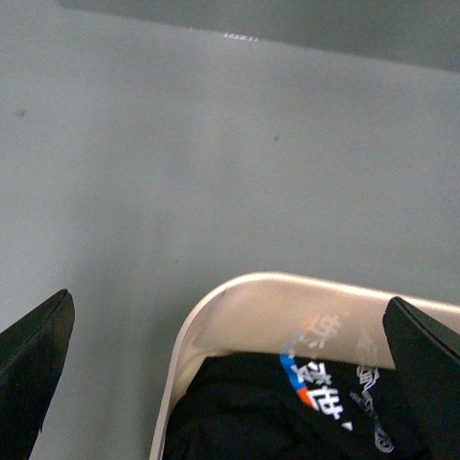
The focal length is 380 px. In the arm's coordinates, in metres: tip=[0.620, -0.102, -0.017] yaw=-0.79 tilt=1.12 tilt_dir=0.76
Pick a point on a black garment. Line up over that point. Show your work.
Black garment: pixel (241, 409)
Spot straight below the gripper: (181, 429)
Gap right in the picture ≈ 0.052 m
Gap up in the picture ≈ 0.017 m
Picture right, in the arm's axes = (cos(yaw), sin(yaw)) = (cos(-0.79), sin(-0.79)) = (0.704, -0.710)
Picture up, in the arm's axes = (-sin(yaw), cos(yaw)) = (0.710, 0.704)
Move = gap right × picture right + gap up × picture up = 0.052 × (0.704, -0.710) + 0.017 × (0.710, 0.704) = (0.049, -0.025) m
Goal = tip + move = (0.620, -0.102) + (0.049, -0.025) = (0.669, -0.127) m
Distance to move = √(0.049² + (-0.025)²) = 0.055 m
Lined up before moving (within 0.02 m)? 0.055 ≥ 0.02, so no
